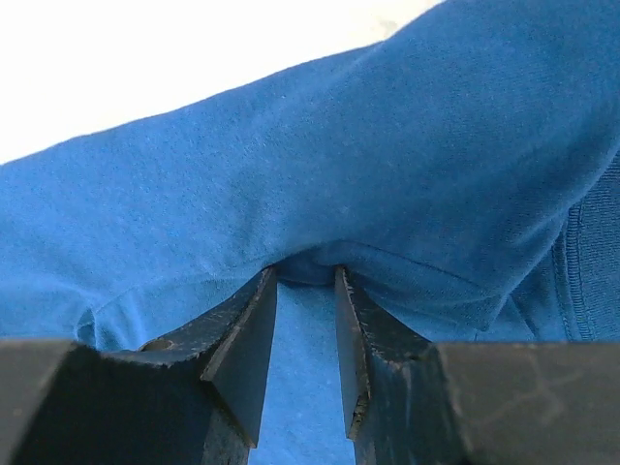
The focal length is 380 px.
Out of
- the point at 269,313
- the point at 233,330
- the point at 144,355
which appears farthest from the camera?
the point at 269,313

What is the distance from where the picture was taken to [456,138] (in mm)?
114

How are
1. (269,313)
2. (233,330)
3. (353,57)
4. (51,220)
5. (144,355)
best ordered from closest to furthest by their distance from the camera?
1. (144,355)
2. (233,330)
3. (353,57)
4. (269,313)
5. (51,220)

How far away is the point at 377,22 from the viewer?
113mm

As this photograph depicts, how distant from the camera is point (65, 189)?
159mm

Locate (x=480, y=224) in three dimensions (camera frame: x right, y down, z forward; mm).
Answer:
(55, -2, 128)

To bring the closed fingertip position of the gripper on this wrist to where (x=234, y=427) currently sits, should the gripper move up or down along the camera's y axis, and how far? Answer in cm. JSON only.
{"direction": "down", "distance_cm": 2.7}

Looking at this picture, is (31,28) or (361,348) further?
(31,28)

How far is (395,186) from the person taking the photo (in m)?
0.124

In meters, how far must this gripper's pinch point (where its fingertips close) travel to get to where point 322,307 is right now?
0.016

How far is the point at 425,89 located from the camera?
0.111 meters

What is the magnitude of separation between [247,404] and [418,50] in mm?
108

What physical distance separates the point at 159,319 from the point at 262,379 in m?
0.073

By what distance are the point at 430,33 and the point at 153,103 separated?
100 mm

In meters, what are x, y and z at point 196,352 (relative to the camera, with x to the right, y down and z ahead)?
(-0.022, 0.022, 0.070)

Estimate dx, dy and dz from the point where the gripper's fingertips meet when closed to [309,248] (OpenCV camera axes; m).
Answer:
(0.002, -0.012, -0.009)

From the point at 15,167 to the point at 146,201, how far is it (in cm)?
6.5

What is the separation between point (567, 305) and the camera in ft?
0.438

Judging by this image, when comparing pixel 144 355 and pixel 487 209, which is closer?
pixel 144 355

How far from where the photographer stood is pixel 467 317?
0.142 meters

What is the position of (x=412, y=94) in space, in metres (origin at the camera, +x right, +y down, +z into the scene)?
(0.028, -0.040, 0.113)

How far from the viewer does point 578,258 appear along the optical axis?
0.126 metres

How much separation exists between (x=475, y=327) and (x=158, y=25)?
0.517 ft

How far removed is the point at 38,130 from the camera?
0.160m

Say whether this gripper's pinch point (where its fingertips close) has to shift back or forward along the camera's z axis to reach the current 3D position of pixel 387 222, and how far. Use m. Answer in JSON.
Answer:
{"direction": "back", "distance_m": 0.018}

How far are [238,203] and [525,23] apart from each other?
103 millimetres
